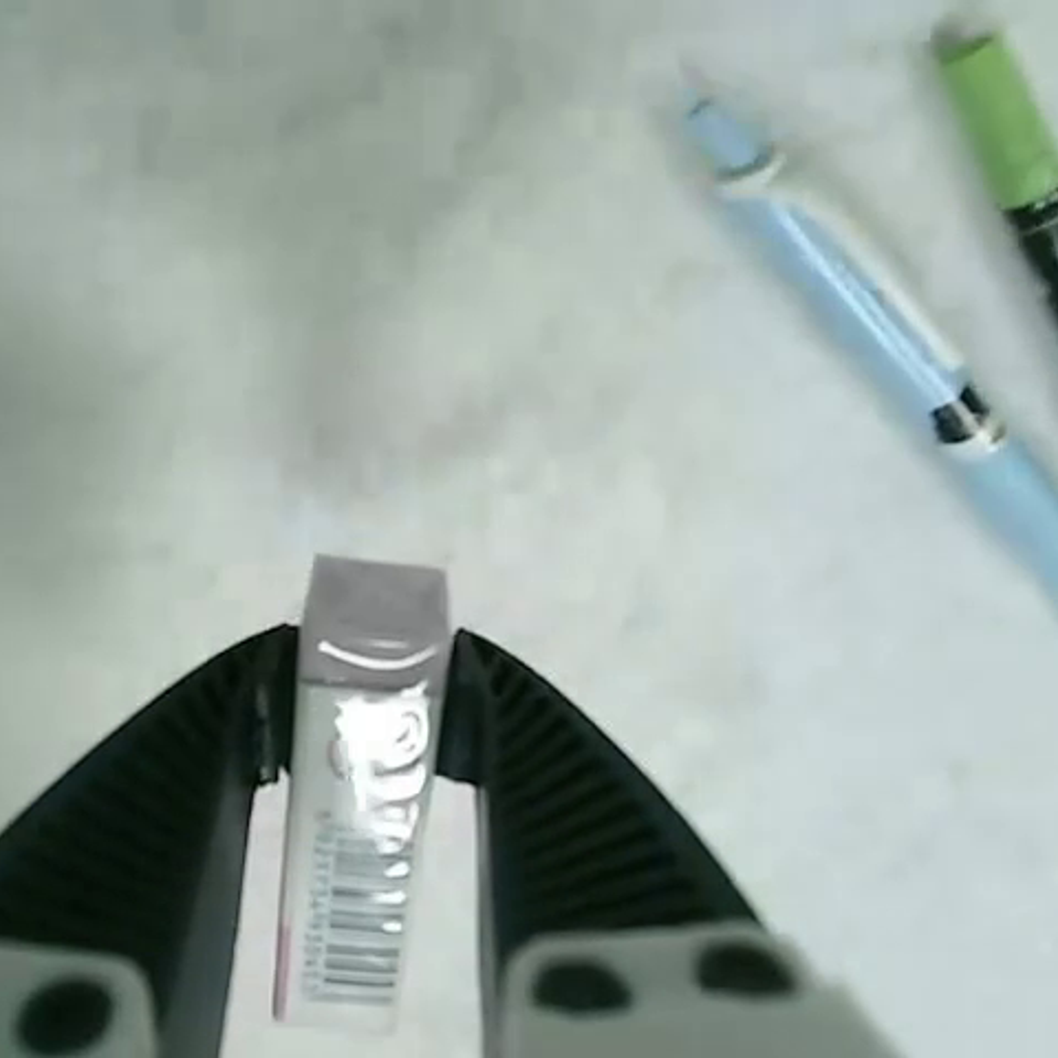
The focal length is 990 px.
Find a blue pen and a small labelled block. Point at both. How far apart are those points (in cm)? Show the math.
Blue pen: pixel (871, 329), depth ≈ 16.5 cm
Small labelled block: pixel (360, 818), depth ≈ 13.0 cm
Offset across the image ≈ 10.9 cm
Depth offset = 16.5 - 13.0 = 3.5 cm
Straight-line distance = √(offset across the image² + depth offset²) = √(10.9² + 3.5²) = 11.4 cm
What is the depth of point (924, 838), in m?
0.21
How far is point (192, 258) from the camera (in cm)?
16.4
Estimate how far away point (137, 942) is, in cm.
8.3
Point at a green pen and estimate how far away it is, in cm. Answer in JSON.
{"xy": [1010, 122], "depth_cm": 15.0}
